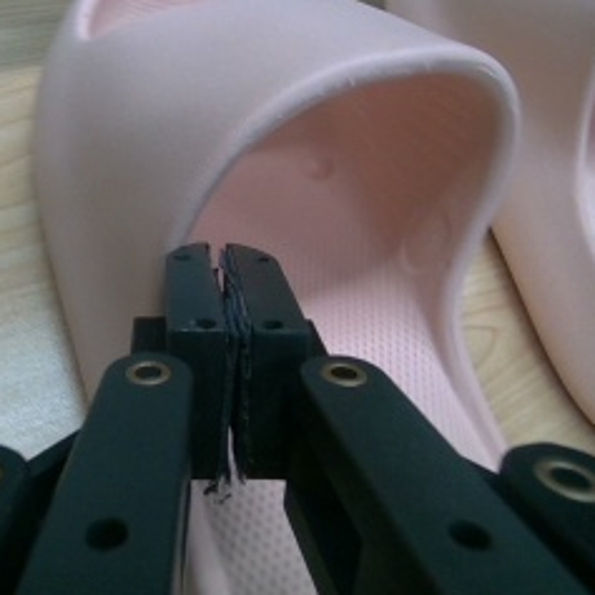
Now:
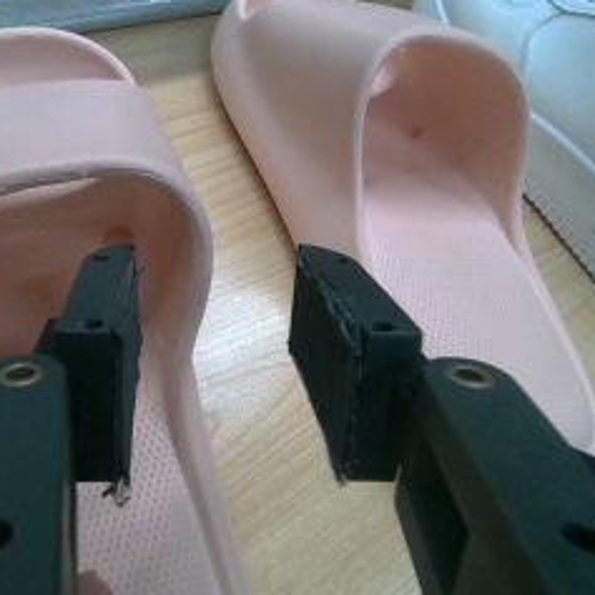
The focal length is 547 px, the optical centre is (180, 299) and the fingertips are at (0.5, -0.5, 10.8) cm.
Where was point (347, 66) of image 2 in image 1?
[590, 2]
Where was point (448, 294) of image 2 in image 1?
out of view
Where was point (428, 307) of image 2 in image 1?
out of view
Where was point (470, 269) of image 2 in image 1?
out of view
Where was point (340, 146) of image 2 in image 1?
[565, 94]
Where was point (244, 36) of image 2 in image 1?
out of view
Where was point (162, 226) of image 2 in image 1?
[413, 151]
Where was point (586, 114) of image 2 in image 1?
out of view
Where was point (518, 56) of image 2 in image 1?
out of view
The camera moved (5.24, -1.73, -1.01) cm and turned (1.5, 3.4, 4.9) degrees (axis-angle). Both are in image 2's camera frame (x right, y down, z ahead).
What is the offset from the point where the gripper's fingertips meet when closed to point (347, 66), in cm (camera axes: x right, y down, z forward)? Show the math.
In image 1: (590, 2)
Lens distortion: small
With the camera's turn undone = (590, 2) rotated by (-1.5, -3.4, -4.9) degrees = (512, 1)
Disparity in x = 512 − 347 = 165 px
Pixels from centre = 512 − 180 = 332 px
Depth = (focal length × move right − pixels from centre × move ahead) ÷ disparity = (547 × 5.24 − 332 × (-1.01)) ÷ 165 = (2866.28 − (-335.32)) ÷ 165 = 3201.6 ÷ 165 = 19.4 cm
Right of the camera = (x − centre x) × depth ÷ focal length = (347 − 180) × 19.4 ÷ 547 = 5.9 cm
Down from the camera = (y − centre y) × depth ÷ focal length = (66 − 299) × 19.4 ÷ 547 = -8.3 cm
Offset = (right, down, depth) − fingertips = (5.9, -8.3, 19.4) − (0.5, -0.5, 10.8) = (5.4, -7.8, 8.6) cm
Is that point where the fingertips would close? no
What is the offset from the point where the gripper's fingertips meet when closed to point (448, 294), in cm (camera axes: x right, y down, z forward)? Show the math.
In image 1: out of view, so can't triangulate
Estimated depth ≈ 19.3 cm
Right of the camera = (x − centre x) × depth ÷ focal length = (448 − 180) × 19.3 ÷ 547 = 9.5 cm
Down from the camera = (y − centre y) × depth ÷ focal length = (294 − 299) × 19.3 ÷ 547 = -0.2 cm
Offset = (right, down, depth) − fingertips = (9.5, -0.2, 19.3) − (0.5, -0.5, 10.8) = (9.0, 0.3, 8.5) cm
Is that point where the fingertips would close? no
